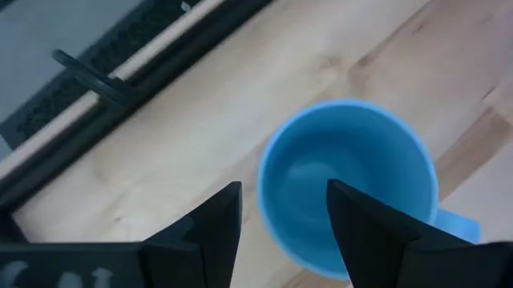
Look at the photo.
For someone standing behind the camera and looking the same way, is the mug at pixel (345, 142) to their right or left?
right
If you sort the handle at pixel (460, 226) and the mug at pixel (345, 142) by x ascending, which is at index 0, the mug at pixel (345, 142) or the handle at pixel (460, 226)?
the mug
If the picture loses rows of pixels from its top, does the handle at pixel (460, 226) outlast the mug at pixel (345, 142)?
yes
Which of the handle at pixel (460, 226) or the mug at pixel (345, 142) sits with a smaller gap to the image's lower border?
the handle
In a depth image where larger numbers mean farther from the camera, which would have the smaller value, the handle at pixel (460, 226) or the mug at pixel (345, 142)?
the handle
